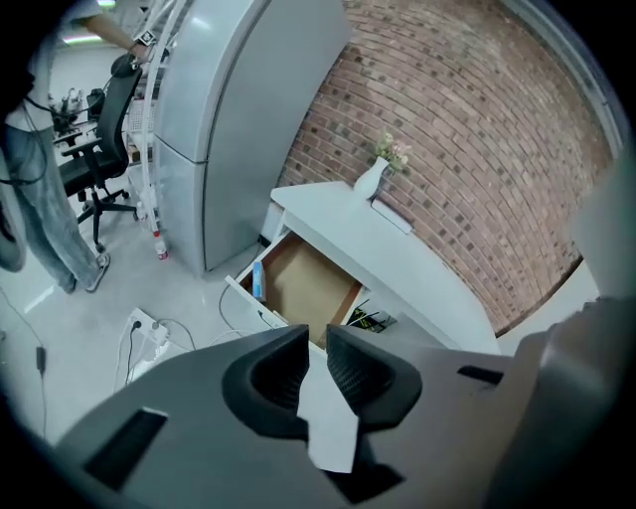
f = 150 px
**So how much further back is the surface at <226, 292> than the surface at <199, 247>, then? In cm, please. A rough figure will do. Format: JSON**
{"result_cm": 20}

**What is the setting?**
An indoor room, like an office or lab

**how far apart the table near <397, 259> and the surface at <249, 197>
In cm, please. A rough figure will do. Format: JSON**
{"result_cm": 82}

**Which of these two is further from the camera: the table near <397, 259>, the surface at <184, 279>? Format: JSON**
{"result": "surface at <184, 279>"}

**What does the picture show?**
A gripper's black fingers are in front of a white desk with an open drawer, with a fridge, a brick-patterned wall, an office chair and a person nearby.

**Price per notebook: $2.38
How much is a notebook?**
$2.38

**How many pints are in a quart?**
2 pints

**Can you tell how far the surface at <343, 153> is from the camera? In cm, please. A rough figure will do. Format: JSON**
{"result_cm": 77}

